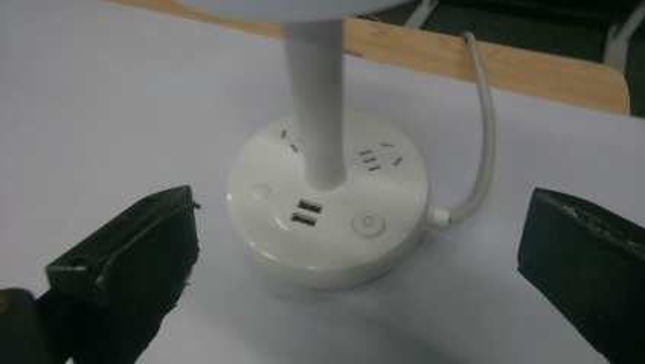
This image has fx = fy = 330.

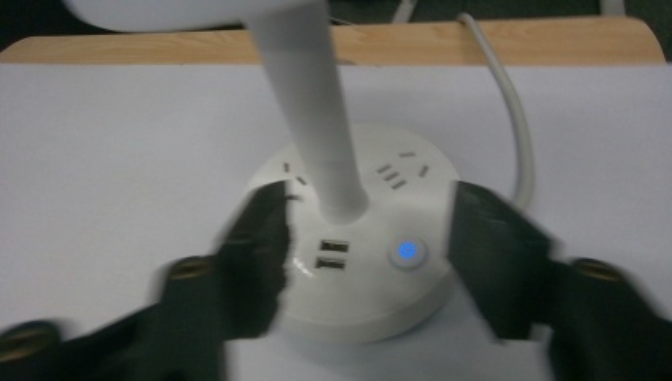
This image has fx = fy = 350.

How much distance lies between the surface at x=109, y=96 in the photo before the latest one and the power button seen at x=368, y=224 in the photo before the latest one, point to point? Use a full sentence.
distance from the surface at x=109, y=96 in the photo before the latest one to the power button seen at x=368, y=224 in the photo before the latest one is roughly 26.7 centimetres

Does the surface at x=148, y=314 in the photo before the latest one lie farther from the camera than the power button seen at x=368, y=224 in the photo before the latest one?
no

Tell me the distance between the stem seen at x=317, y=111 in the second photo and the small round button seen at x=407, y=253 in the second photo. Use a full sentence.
The segment joining the stem seen at x=317, y=111 in the second photo and the small round button seen at x=407, y=253 in the second photo has a length of 7.3 centimetres.

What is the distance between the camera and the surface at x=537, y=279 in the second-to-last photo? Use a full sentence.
The scene depth at the surface at x=537, y=279 in the second-to-last photo is 8.0 centimetres.

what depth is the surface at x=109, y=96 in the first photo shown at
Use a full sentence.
The surface at x=109, y=96 in the first photo shown sits 29.5 centimetres from the camera.

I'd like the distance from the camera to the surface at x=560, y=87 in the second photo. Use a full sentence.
The picture puts the surface at x=560, y=87 in the second photo at a depth of 22.9 centimetres.

